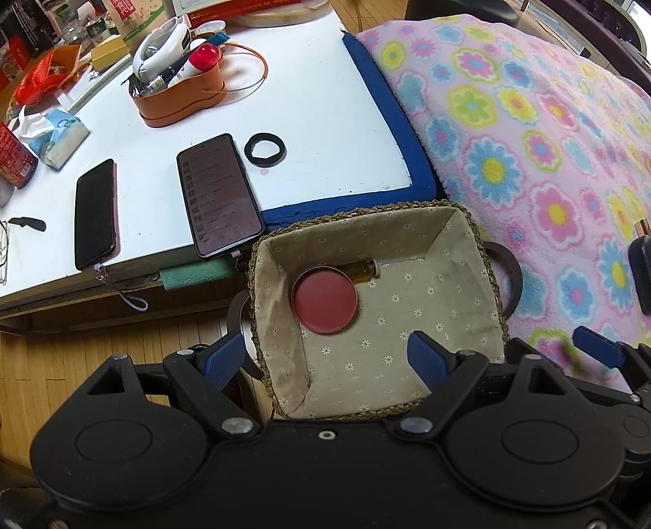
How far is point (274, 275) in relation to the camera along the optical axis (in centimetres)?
31.1

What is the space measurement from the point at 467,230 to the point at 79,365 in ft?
2.728

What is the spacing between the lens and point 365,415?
23.9 cm

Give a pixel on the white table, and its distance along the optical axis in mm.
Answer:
(326, 102), 384 mm

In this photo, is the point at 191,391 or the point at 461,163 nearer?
the point at 191,391

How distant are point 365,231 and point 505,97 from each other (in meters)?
0.256

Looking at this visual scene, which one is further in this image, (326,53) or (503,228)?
(326,53)

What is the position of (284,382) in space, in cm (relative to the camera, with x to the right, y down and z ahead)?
(-4.1, 10.7, 26.2)

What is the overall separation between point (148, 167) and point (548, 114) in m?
0.534

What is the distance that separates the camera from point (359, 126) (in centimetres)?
37.0

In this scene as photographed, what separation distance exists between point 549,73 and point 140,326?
92.0cm

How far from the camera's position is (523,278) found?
0.254 m

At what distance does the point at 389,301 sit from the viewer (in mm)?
359

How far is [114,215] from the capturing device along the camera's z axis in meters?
0.317

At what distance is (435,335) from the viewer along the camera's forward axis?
346mm

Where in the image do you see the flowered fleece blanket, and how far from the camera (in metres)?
(529,143), 0.267 metres

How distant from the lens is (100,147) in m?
0.362

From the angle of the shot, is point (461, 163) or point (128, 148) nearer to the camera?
point (461, 163)

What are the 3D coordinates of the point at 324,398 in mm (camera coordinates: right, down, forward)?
(-4, 136, 289)
